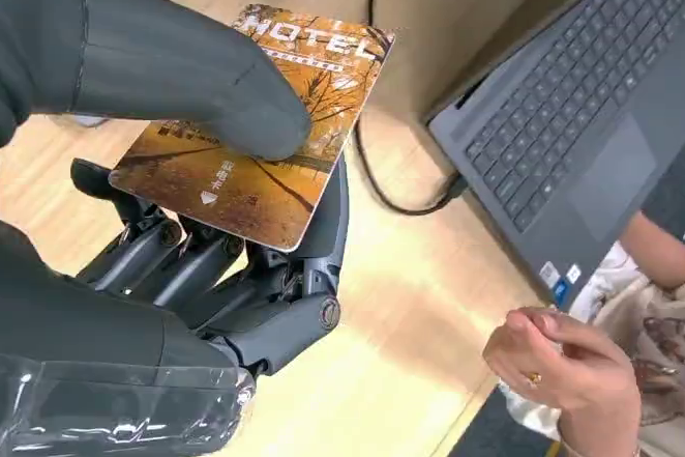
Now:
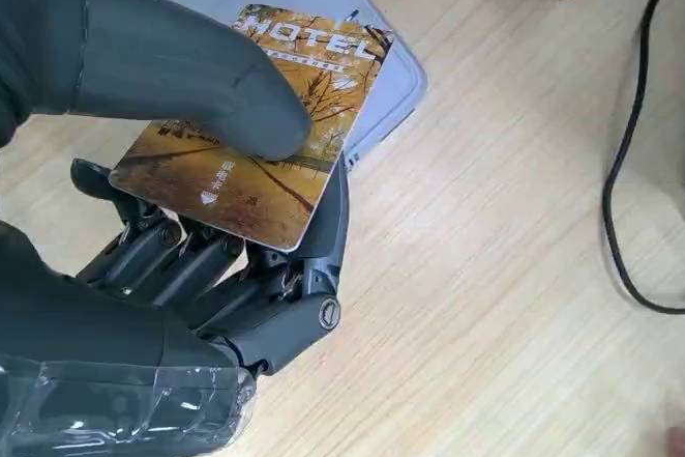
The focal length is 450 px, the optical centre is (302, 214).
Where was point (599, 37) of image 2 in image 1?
[337, 3]
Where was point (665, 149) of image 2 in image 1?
[399, 90]
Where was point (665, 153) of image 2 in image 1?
[400, 93]
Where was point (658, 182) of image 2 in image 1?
[397, 116]
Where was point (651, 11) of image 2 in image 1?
out of view
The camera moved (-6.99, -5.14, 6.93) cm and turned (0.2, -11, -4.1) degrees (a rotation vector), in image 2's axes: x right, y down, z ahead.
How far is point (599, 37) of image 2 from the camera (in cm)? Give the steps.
In image 1: (337, 3)
Lens distortion: small
With the camera's turn undone = (337, 3) rotated by (-0.2, 11, 4.1) degrees = (442, 3)
Disparity in x = 442 − 599 = -157 px
Pixels from centre = 442 − 302 = 140 px
Depth = (focal length × move right − pixels from centre × move ahead) ÷ disparity = (450 × (-6.99) − 140 × 6.93) ÷ (-157) = (-3145.5 − 970.2) ÷ (-157) = -4115.7 ÷ (-157) = 26.2 cm
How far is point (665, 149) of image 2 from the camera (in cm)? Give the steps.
In image 1: (399, 90)
Lens distortion: small
With the camera's turn undone = (399, 90) rotated by (-0.2, 11, 4.1) degrees = (504, 95)
Disparity in x = 504 − 665 = -161 px
Pixels from centre = 504 − 302 = 202 px
Depth = (focal length × move right − pixels from centre × move ahead) ÷ disparity = (450 × (-6.99) − 202 × 6.93) ÷ (-161) = (-3145.5 − 1399.86) ÷ (-161) = -4545.36 ÷ (-161) = 28.2 cm
